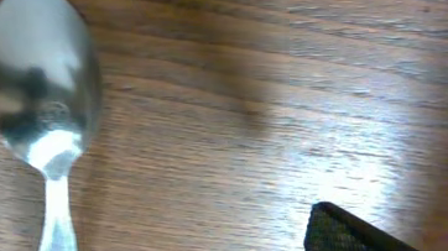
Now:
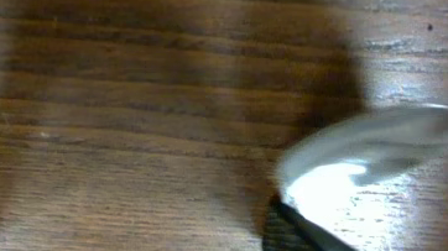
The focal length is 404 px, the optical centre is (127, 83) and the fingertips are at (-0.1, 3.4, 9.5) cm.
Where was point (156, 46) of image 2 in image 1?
[200, 10]
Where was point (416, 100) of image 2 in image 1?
[411, 73]
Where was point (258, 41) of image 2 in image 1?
[283, 12]
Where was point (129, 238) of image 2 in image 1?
[158, 181]
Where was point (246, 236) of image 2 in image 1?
[259, 187]
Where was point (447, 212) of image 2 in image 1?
[433, 177]
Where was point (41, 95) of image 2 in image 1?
[101, 46]
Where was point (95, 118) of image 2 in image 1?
[143, 69]
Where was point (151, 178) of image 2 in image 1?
[183, 127]
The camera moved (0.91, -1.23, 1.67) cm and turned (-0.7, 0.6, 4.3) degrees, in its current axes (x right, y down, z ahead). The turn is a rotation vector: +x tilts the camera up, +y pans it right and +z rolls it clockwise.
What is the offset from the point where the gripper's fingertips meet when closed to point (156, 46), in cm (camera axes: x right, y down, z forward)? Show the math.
Match in image 1: (200, 10)
Lens distortion: small
With the camera's turn undone = (200, 10) rotated by (0.7, -0.6, -4.3) degrees = (190, 0)
Disparity in y = 0 - 46 = -46 px
Pixels from centre = 0 - 83 = -83 px
Depth = (focal length * move down - pixels from centre * move ahead) / disparity = (404 * (-1.23) - (-83) * 1.67) / (-46) = (-496.92 - (-138.61)) / (-46) = -358.31 / (-46) = 7.8 cm
Right of the camera = (x - centre x) * depth / focal length = (156 - 127) * 7.8 / 404 = 0.6 cm
Down from the camera = (y - centre y) * depth / focal length = (46 - 83) * 7.8 / 404 = -0.7 cm
From the fingertips = (right, down, depth) - fingertips = (0.6, -0.7, 7.8) - (-0.1, 3.4, 9.5) = (0.7, -4.1, -1.7) cm
Between the fingers? no
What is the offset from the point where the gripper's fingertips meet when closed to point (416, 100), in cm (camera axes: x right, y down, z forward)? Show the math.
Match in image 1: (411, 73)
Lens distortion: small
With the camera's turn undone = (411, 73) rotated by (0.7, -0.6, -4.3) degrees = (403, 47)
Disparity in y = 47 - 100 = -53 px
Pixels from centre = 47 - 83 = -36 px
Depth = (focal length * move down - pixels from centre * move ahead) / disparity = (404 * (-1.23) - (-36) * 1.67) / (-53) = (-496.92 - (-60.12)) / (-53) = -436.8 / (-53) = 8.2 cm
Right of the camera = (x - centre x) * depth / focal length = (416 - 127) * 8.2 / 404 = 5.9 cm
Down from the camera = (y - centre y) * depth / focal length = (100 - 83) * 8.2 / 404 = 0.3 cm
From the fingertips = (right, down, depth) - fingertips = (5.9, 0.3, 8.2) - (-0.1, 3.4, 9.5) = (6.0, -3.1, -1.3) cm
Between the fingers? no
